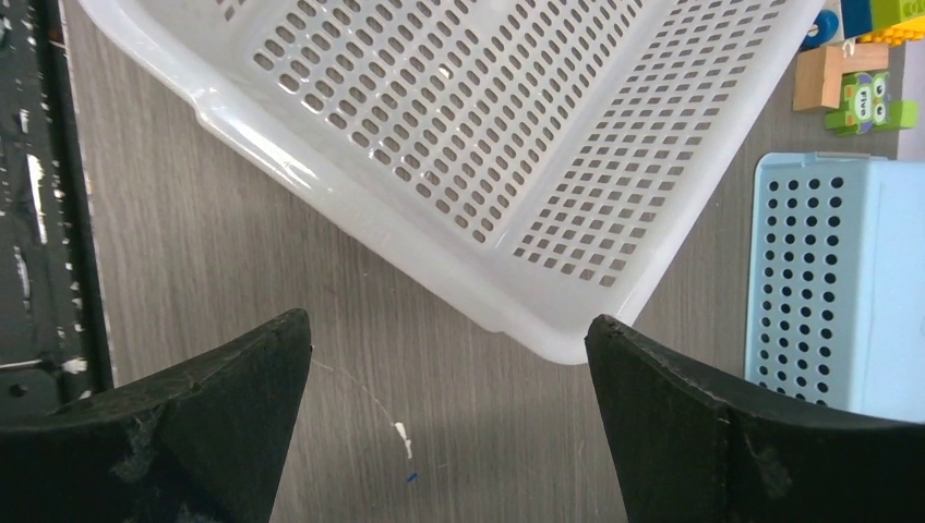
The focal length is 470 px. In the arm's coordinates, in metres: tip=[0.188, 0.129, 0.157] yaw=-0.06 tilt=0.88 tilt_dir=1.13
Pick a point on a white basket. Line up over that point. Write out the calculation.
White basket: pixel (505, 135)
Going straight down, the gripper lands at: (348, 281)
Offset right in the picture ≈ 0.103 m
Offset up in the picture ≈ 0.092 m
Picture right, in the arm's axes = (cos(yaw), sin(yaw)) = (cos(-0.06), sin(-0.06)) = (0.998, -0.060)
Picture up, in the arm's axes = (-sin(yaw), cos(yaw)) = (0.060, 0.998)
Move = offset right × picture right + offset up × picture up = 0.103 × (0.998, -0.060) + 0.092 × (0.060, 0.998) = (0.108, 0.086) m
Goal = tip + move = (0.188, 0.129) + (0.108, 0.086) = (0.296, 0.215) m
Length of the move = √(0.108² + 0.086²) = 0.138 m
Already lined up (within 0.02 m)? 0.138 ≥ 0.02, so no
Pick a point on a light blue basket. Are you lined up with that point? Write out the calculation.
Light blue basket: pixel (837, 278)
Going straight down, the gripper lands at: (348, 281)
Offset right in the picture ≈ 0.358 m
Offset up in the picture ≈ -0.006 m
Picture right, in the arm's axes = (cos(yaw), sin(yaw)) = (cos(-0.06), sin(-0.06)) = (0.998, -0.060)
Picture up, in the arm's axes = (-sin(yaw), cos(yaw)) = (0.060, 0.998)
Move = offset right × picture right + offset up × picture up = 0.358 × (0.998, -0.060) + (-0.006) × (0.060, 0.998) = (0.357, -0.027) m
Goal = tip + move = (0.188, 0.129) + (0.357, -0.027) = (0.545, 0.102) m
Length of the move = √(0.357² + (-0.027)²) = 0.358 m
Lined up (within 0.02 m)? 0.358 ≥ 0.02, so no
